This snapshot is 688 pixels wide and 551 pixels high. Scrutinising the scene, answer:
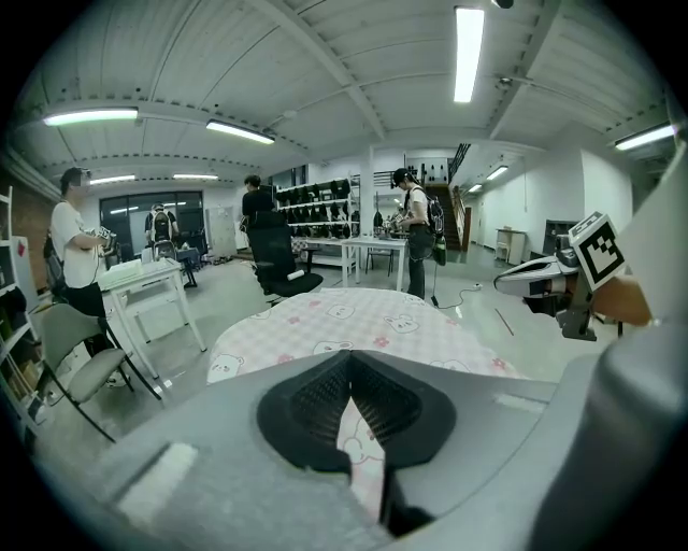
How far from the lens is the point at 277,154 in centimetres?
348.6

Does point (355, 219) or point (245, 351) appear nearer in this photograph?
point (245, 351)

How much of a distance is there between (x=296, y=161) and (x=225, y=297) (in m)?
3.75

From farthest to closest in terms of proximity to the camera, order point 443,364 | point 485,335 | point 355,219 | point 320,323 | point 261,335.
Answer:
1. point 355,219
2. point 485,335
3. point 320,323
4. point 261,335
5. point 443,364

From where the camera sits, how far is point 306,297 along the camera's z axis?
1.896ft

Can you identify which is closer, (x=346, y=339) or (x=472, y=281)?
(x=346, y=339)

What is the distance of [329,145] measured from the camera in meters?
3.24

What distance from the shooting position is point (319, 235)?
137.47 inches

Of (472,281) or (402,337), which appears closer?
(402,337)

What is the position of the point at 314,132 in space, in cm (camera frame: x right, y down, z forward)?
(-64.3, -280.6, 267.5)

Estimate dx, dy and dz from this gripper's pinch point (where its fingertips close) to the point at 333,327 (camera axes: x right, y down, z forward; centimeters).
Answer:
(-4.0, 9.1, 29.3)

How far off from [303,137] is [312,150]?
2.118 ft

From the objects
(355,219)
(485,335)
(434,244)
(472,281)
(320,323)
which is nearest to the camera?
(320,323)

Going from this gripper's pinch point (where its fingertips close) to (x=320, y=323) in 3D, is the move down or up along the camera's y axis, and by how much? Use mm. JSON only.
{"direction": "down", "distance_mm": 85}

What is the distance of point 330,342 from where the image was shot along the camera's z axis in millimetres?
347

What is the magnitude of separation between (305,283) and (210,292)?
87.71 inches

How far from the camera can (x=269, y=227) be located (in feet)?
5.28

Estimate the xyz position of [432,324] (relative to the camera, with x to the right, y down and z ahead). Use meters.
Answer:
(0.236, 0.145, 0.403)

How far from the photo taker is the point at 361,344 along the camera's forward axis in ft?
1.12

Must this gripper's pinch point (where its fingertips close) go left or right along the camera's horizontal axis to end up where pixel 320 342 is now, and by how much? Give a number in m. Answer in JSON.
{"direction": "left", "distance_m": 0.065}

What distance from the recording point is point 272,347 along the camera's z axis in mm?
321

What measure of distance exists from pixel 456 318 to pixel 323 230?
2.79 meters

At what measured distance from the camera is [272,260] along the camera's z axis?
1.63 m

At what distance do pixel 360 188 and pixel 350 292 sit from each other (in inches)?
125.34

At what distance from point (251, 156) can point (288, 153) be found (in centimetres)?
101.0

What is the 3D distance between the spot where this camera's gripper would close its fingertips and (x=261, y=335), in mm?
342

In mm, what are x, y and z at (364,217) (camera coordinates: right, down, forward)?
(398, -1143, 3355)
